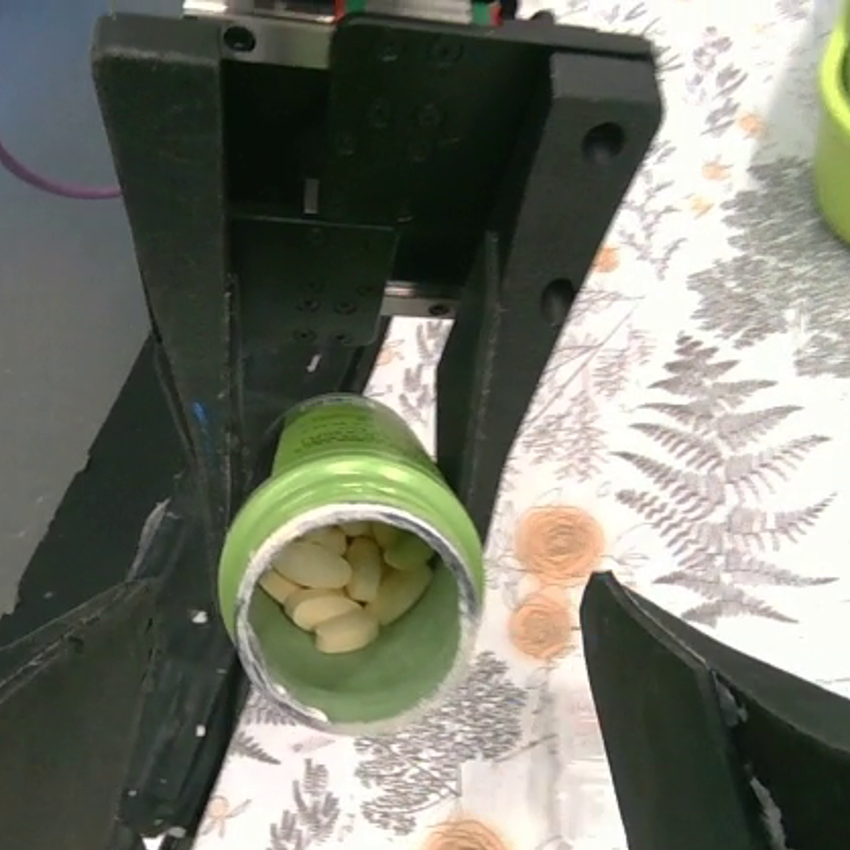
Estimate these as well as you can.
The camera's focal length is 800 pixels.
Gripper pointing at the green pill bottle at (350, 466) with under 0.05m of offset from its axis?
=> Yes
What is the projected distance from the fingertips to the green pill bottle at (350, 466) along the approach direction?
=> 1.3cm
